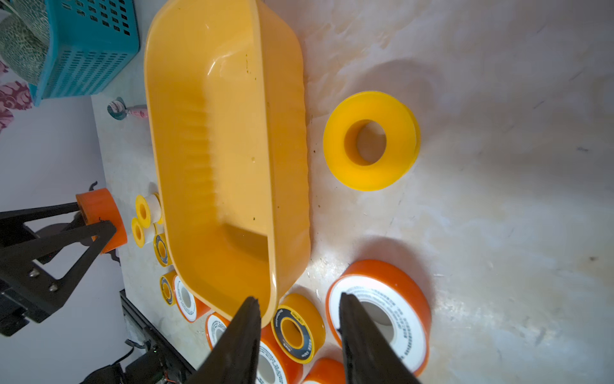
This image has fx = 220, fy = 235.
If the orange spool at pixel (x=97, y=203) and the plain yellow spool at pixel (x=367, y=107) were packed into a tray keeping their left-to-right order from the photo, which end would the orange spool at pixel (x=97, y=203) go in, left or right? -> left
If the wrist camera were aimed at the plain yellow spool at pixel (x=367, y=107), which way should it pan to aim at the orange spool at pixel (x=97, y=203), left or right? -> left
